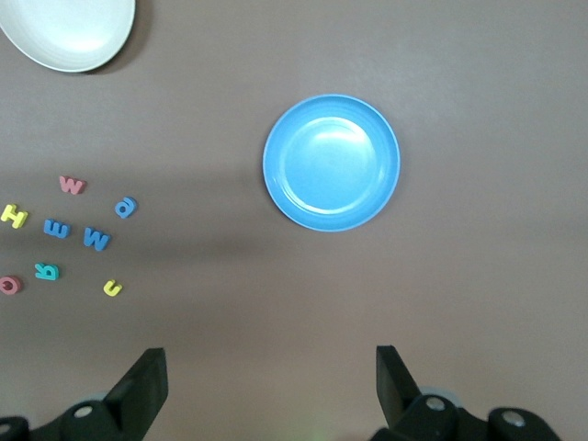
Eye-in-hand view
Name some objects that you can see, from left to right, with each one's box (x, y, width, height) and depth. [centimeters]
- white plate: [0, 0, 135, 73]; 50.2 cm
- red letter: [0, 276, 22, 19]; 60.3 cm
- blue letter: [44, 219, 27, 20]; 56.9 cm
- red letter: [60, 176, 26, 19]; 55.2 cm
- blue letter: [84, 227, 26, 25]; 57.3 cm
- blue letter: [115, 197, 22, 22]; 55.8 cm
- blue plate: [263, 95, 138, 137]; 53.4 cm

